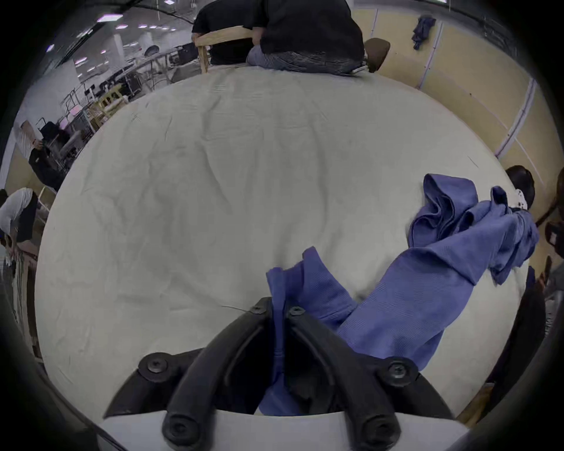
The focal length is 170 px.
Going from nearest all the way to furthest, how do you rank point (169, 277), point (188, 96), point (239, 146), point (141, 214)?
point (169, 277)
point (141, 214)
point (239, 146)
point (188, 96)

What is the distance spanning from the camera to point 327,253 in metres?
0.118

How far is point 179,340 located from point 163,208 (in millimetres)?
116

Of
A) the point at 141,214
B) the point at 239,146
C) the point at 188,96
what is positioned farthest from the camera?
the point at 188,96

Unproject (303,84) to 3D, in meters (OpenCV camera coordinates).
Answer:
(0.048, -0.330, 0.293)

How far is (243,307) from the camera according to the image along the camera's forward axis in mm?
101

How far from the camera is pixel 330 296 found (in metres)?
0.108

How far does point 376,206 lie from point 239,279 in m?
0.132

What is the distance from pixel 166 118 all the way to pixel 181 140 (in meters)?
0.131

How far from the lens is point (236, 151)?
0.167 m

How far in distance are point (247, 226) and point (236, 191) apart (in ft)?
0.124

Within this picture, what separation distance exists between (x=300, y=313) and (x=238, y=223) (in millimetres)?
81

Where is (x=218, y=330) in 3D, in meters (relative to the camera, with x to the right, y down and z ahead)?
(-0.043, 0.070, 0.093)

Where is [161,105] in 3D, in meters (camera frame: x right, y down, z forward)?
(-0.311, -0.310, 0.277)

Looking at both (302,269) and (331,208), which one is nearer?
(302,269)

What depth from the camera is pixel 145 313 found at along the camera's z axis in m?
0.091

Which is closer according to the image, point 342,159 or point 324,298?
point 324,298

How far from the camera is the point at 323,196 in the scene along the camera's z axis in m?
0.140

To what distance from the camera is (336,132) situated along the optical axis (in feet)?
0.621

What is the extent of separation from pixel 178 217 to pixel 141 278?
0.211 feet

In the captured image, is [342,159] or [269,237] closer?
[269,237]

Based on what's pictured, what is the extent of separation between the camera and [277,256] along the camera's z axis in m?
0.117

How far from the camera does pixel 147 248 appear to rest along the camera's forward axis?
0.116m
